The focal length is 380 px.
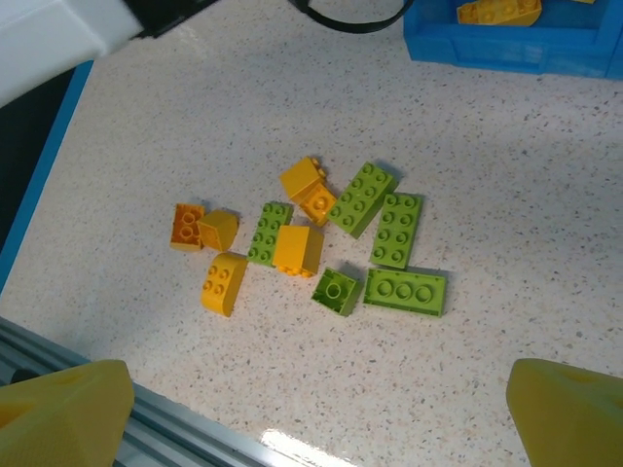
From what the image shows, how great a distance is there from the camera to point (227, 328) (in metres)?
0.389

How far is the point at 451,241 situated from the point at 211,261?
0.253m

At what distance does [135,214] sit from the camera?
50.9 centimetres

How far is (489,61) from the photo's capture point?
313 millimetres

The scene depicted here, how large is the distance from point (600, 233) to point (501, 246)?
2.53 inches

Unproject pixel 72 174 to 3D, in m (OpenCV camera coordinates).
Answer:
(-0.391, -0.102, 0.614)

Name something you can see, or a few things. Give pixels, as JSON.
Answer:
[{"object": "orange brick", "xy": [496, 10]}]

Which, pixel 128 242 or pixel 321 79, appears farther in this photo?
pixel 128 242

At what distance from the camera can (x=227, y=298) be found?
38.3cm

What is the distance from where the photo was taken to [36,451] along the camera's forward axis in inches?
2.52

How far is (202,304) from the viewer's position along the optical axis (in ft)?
1.298

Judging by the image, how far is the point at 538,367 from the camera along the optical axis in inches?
3.24

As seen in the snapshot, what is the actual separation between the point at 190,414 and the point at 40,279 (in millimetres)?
363

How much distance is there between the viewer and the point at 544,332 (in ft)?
0.875

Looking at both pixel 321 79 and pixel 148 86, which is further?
pixel 148 86

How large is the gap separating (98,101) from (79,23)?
23.51 inches

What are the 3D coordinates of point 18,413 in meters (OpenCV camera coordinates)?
(-0.053, 0.032, 0.068)

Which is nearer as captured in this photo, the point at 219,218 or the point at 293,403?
the point at 293,403
